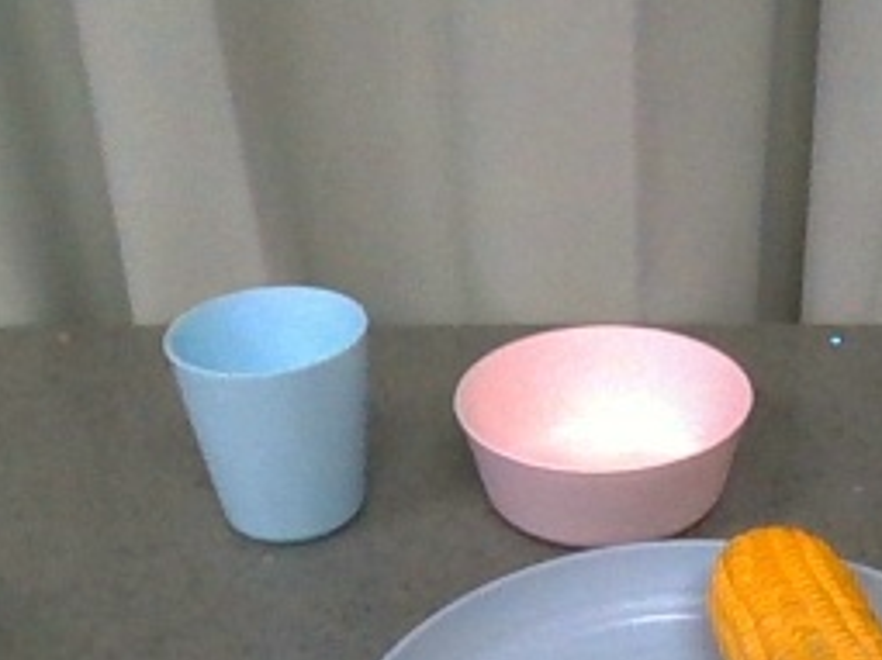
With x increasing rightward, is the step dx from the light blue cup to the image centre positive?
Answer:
yes
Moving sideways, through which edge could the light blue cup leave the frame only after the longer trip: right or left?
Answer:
right
